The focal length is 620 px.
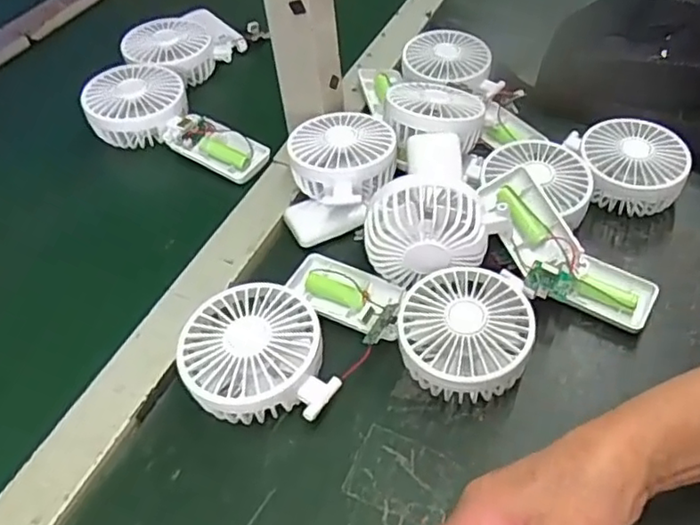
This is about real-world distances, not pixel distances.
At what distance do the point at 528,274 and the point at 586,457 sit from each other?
16.4 centimetres

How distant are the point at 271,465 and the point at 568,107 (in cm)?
44.2

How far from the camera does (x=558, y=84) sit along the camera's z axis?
22.71 inches

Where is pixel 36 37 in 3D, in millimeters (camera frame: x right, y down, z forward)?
(-348, -255, 728)

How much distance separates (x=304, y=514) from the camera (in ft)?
1.247

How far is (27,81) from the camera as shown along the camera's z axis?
0.722 meters

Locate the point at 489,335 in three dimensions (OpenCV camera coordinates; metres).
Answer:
(0.089, 0.045, 0.391)

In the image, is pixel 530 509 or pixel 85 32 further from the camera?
pixel 85 32

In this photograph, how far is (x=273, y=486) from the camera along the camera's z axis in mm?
392

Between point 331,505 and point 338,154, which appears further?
point 338,154

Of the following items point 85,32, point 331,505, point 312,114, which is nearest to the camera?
point 331,505

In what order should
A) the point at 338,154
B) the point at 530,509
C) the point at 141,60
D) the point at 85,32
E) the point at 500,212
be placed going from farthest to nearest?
the point at 85,32 → the point at 141,60 → the point at 338,154 → the point at 500,212 → the point at 530,509

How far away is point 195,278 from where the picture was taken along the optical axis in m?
0.485

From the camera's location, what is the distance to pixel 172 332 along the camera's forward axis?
0.459 meters

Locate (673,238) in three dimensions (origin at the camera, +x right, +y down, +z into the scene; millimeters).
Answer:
(260, -19, 474)

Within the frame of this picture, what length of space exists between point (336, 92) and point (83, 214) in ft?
0.909

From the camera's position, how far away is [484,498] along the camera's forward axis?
297mm

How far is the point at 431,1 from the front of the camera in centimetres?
72.4

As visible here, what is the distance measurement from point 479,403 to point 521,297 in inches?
2.91

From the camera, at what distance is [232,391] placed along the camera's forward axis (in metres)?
0.390

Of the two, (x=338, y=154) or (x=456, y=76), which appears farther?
(x=456, y=76)

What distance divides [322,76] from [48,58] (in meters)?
0.391

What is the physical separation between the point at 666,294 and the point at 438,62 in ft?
0.982
